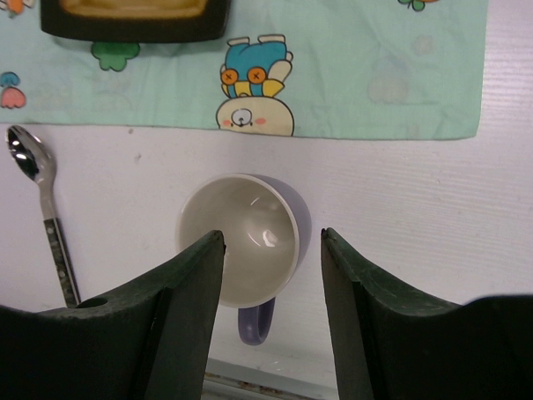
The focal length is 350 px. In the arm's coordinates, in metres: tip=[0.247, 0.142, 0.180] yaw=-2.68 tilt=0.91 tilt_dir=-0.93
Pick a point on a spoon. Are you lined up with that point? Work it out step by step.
Spoon: pixel (30, 153)
Where the gripper would land if lowered vertically: (296, 225)
Gap right in the image ≈ -0.281 m
Gap up in the image ≈ 0.063 m
Image right, in the arm's axes = (cos(yaw), sin(yaw)) = (cos(-2.68), sin(-2.68)) = (-0.895, -0.445)
Image up, in the arm's axes = (-sin(yaw), cos(yaw)) = (0.445, -0.895)
Move = gap right × image right + gap up × image up = -0.281 × (-0.895, -0.445) + 0.063 × (0.445, -0.895) = (0.280, 0.069) m
Target = tip + move = (0.247, 0.142) + (0.280, 0.069) = (0.527, 0.211) m
Length of the move = √(0.280² + 0.069²) = 0.288 m
Lined up (within 0.02 m)? 0.288 ≥ 0.02, so no
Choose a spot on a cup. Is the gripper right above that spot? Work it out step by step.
Cup: pixel (261, 215)
Where the gripper would land if lowered vertically: (296, 225)
Gap right in the image ≈ -0.051 m
Gap up in the image ≈ 0.001 m
Image right, in the arm's axes = (cos(yaw), sin(yaw)) = (cos(-2.68), sin(-2.68)) = (-0.895, -0.445)
Image up, in the arm's axes = (-sin(yaw), cos(yaw)) = (0.445, -0.895)
Move = gap right × image right + gap up × image up = -0.051 × (-0.895, -0.445) + 0.001 × (0.445, -0.895) = (0.046, 0.022) m
Target = tip + move = (0.247, 0.142) + (0.046, 0.022) = (0.293, 0.164) m
Length of the move = √(0.046² + 0.022²) = 0.051 m
Lined up (within 0.02 m)? 0.051 ≥ 0.02, so no
